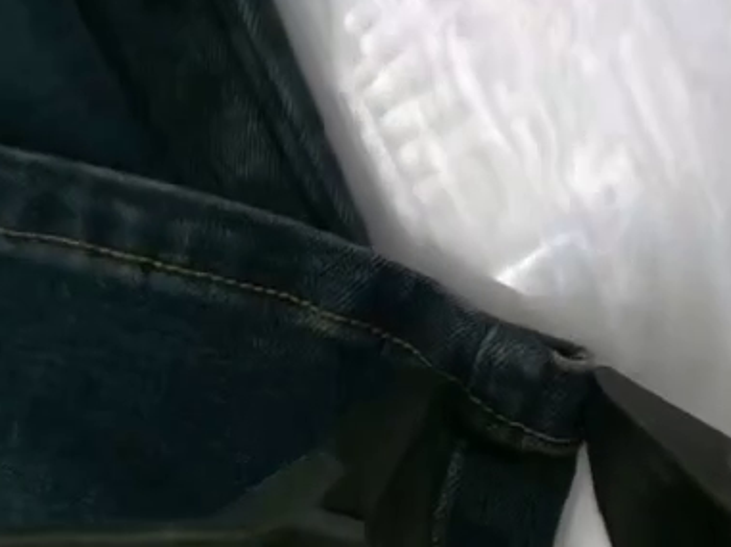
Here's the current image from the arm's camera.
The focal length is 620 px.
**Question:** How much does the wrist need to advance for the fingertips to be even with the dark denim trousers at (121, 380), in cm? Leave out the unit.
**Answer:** 0.7

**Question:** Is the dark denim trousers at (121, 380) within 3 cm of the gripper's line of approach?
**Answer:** Nope.

